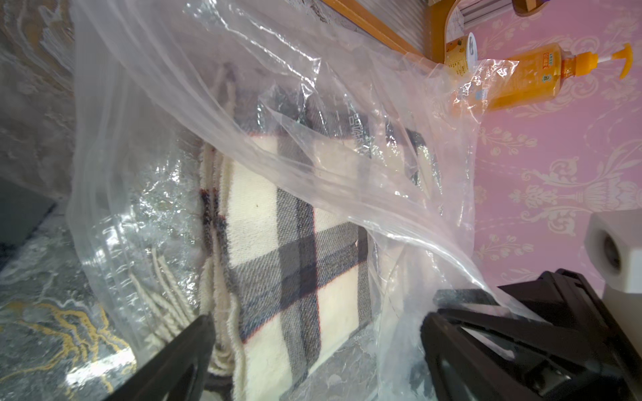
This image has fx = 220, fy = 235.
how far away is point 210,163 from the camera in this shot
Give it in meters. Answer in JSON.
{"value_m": 0.172}
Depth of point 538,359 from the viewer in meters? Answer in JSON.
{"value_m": 0.153}
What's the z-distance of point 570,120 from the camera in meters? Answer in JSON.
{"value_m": 0.535}
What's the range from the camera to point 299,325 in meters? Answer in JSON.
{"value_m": 0.203}
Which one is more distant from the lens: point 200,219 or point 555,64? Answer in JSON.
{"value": "point 555,64"}
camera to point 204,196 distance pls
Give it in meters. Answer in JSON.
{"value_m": 0.172}
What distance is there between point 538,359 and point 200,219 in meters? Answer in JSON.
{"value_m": 0.256}
